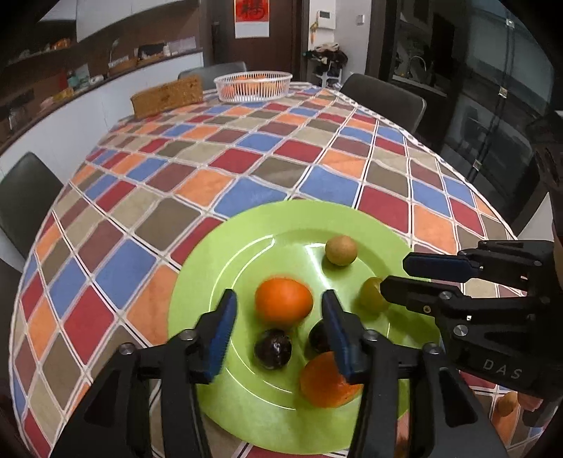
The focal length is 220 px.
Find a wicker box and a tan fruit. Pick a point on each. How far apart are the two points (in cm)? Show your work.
Wicker box: at (167, 97), depth ≈ 53.7 cm
Tan fruit: at (340, 250), depth ≈ 17.5 cm
Difference across the image ≈ 64.2 cm
Depth difference = 53.7 − 17.5 = 36.2 cm
Total distance = √(difference across the image² + depth difference²) = √(64.2² + 36.2²) = 73.7 cm
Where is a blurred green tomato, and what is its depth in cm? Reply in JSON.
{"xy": [373, 294], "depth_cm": 14.8}
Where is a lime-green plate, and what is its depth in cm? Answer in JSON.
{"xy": [246, 247], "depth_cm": 19.2}
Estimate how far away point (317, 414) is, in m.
0.10
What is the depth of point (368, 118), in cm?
49.6
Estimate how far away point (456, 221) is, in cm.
23.9
